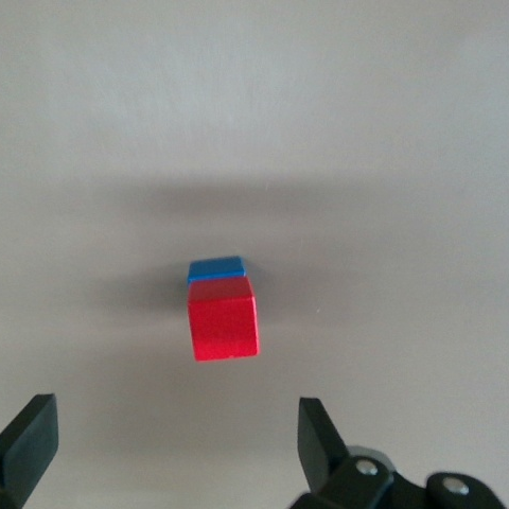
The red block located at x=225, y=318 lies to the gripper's right.
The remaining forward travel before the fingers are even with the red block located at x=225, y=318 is 13 cm.
